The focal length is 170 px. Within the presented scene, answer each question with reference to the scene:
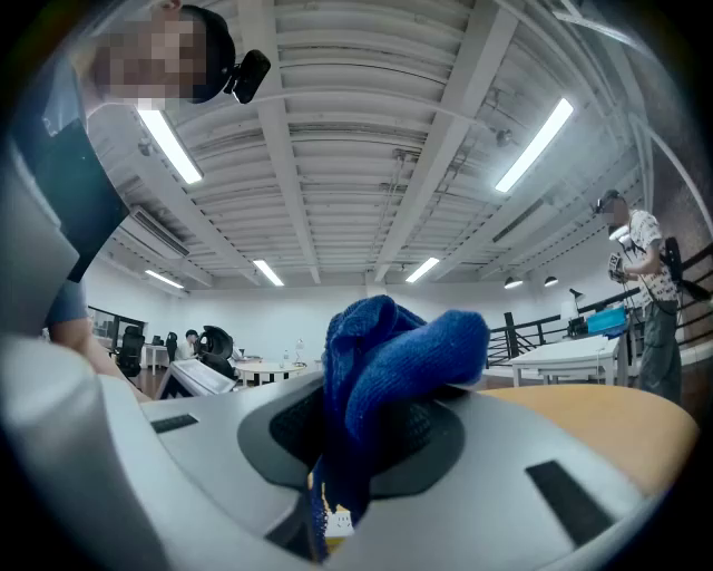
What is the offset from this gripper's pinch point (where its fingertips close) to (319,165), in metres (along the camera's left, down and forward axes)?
(0.410, -1.416, 1.584)

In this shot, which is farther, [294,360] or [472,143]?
[294,360]

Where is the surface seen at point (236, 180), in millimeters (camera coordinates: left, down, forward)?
(1519, -1325, 1688)

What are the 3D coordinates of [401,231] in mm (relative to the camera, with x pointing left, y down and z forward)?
(-724, -810, 2505)

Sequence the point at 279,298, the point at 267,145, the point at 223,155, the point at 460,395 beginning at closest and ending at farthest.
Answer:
the point at 460,395, the point at 267,145, the point at 223,155, the point at 279,298

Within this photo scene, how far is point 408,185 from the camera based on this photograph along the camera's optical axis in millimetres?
1973

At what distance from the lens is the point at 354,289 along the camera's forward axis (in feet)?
14.008

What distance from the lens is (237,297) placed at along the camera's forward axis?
3956 mm

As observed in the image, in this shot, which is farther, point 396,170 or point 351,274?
point 351,274

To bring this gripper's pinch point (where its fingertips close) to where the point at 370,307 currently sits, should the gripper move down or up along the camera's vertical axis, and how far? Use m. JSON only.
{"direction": "up", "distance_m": 0.040}

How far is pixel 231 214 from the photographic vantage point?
221.4 cm

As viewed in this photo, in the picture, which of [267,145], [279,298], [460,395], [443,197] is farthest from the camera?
[279,298]

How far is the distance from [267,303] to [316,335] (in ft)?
4.909

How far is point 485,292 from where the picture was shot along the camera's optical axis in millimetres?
4212

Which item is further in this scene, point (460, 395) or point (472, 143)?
point (472, 143)

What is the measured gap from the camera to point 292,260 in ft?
12.374

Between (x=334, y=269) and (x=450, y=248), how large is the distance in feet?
9.336

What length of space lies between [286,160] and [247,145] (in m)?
0.531

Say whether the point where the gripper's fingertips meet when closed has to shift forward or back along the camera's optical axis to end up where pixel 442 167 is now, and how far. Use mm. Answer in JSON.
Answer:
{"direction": "forward", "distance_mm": 1317}

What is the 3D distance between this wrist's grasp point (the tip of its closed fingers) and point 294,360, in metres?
2.496

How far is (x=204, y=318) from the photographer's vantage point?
3.654 m

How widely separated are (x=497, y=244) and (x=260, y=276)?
563.3cm

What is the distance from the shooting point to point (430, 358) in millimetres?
69

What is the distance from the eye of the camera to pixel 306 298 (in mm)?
4121

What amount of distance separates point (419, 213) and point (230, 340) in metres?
2.406

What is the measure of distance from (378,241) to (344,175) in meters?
1.595

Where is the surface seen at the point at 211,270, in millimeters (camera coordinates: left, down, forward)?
(3938, -351, 3756)
